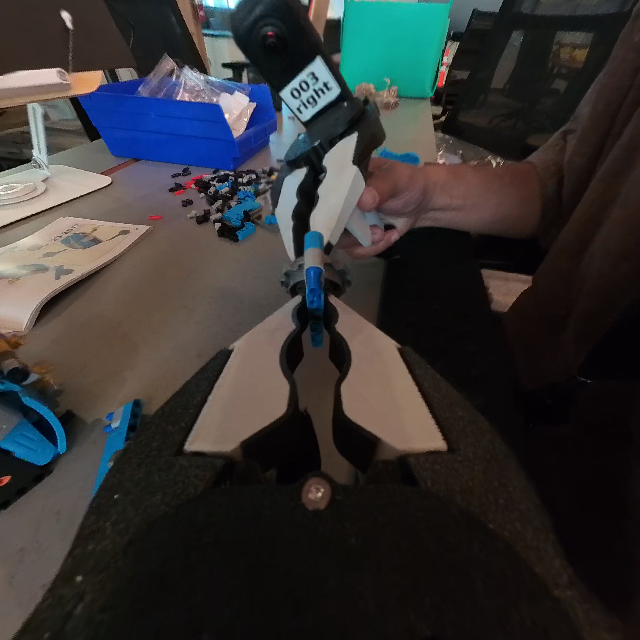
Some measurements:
- Measure pixel (613, 270) to pixel (40, 100), straight line. (in cm)
- 60.9 cm
- Tell me how far it is between pixel (24, 134) and pixel (141, 415). (in cm)
- 337.5 cm
- I'd like the distance from the camera to pixel (577, 255). (in cm)
- 21.0 cm
- Pixel (141, 415) is less than 40 cm from camera, true?
- Yes
- Check whether the distance from the camera to pixel (24, 134) is below 500 cm.
- Yes
